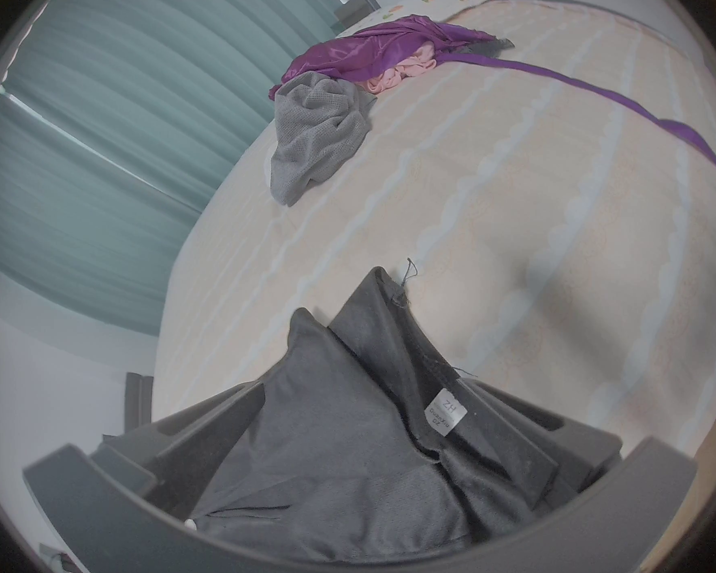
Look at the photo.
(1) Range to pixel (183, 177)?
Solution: approximately 1.024 meters
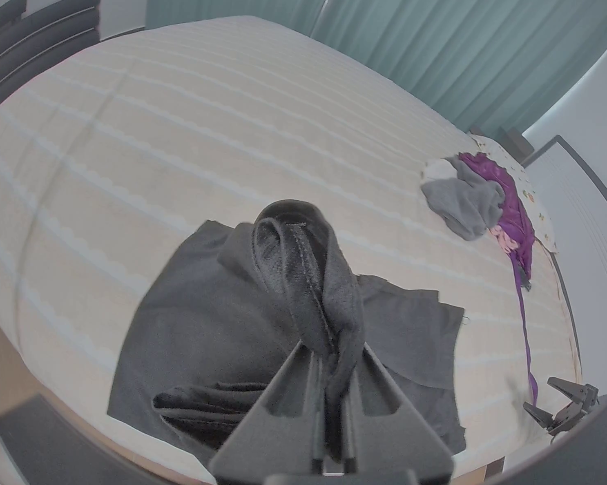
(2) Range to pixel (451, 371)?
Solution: approximately 0.225 meters
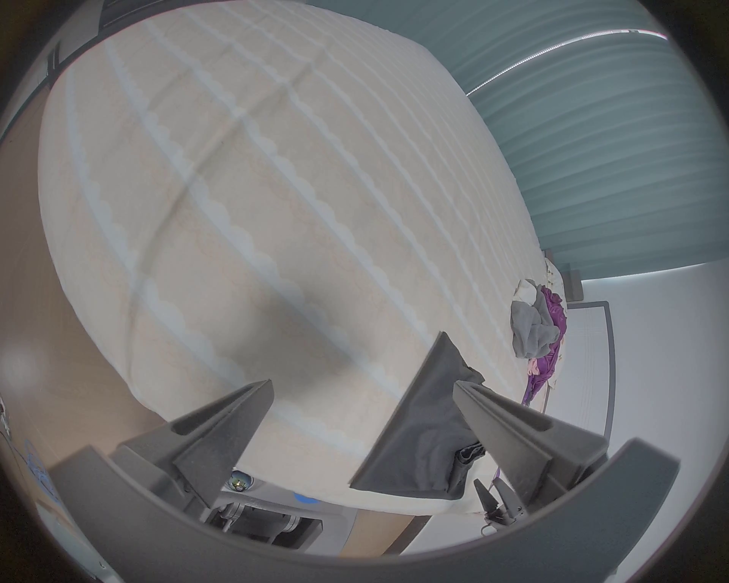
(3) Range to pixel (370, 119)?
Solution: approximately 0.229 meters
